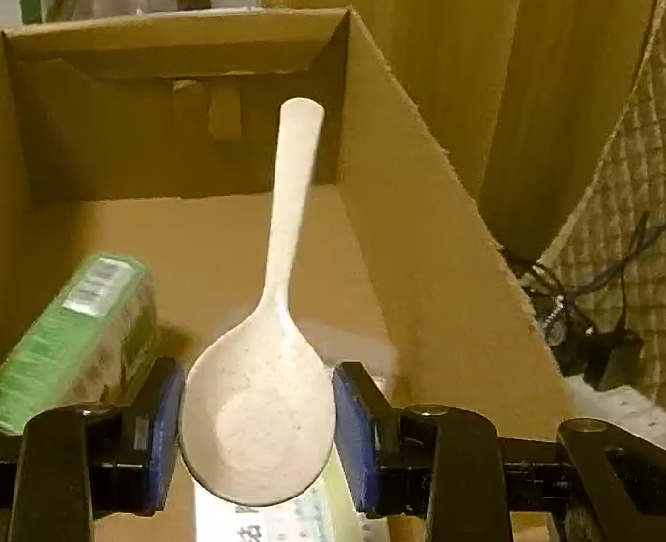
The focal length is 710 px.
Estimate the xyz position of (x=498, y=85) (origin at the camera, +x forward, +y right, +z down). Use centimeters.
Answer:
(82.3, 19.8, -21.4)

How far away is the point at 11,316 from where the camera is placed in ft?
1.183

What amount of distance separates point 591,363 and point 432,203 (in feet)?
1.692

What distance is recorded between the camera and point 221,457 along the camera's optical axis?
0.436ft

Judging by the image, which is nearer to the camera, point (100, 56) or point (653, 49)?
point (100, 56)

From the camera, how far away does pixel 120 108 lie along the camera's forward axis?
0.406m

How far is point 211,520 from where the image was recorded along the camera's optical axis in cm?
25.3

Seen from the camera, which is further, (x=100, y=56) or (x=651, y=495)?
(x=100, y=56)

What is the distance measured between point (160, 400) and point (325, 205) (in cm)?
35.6

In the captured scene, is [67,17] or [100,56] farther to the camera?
[67,17]

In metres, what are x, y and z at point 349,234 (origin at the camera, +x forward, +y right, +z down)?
(0.444, 0.010, -0.022)

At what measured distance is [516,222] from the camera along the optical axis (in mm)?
972

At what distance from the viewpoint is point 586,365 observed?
2.440ft

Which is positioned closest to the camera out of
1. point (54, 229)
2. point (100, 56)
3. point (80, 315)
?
point (80, 315)

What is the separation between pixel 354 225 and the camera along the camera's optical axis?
1.444 feet

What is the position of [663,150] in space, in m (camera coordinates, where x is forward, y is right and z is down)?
(0.708, 0.354, -0.120)

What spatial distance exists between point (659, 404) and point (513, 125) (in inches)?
14.86

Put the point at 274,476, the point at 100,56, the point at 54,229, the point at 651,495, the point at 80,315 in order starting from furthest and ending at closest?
the point at 54,229, the point at 100,56, the point at 80,315, the point at 274,476, the point at 651,495

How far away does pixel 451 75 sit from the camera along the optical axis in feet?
2.624

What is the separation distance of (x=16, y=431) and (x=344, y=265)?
223 mm

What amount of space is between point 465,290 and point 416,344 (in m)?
0.072

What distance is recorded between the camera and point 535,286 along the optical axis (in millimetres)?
879

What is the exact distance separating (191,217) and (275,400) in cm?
32.0
